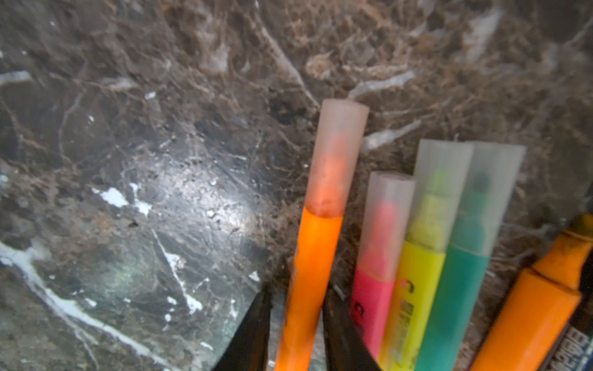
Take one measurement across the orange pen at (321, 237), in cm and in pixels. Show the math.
Real span: about 1.5 cm
Endpoints: (299, 232), (337, 241)
Apparent span = sqrt((337 - 299)^2 + (241 - 232)^2) = 39 px
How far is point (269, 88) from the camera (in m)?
0.074
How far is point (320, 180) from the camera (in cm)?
7.2
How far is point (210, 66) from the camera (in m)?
0.073
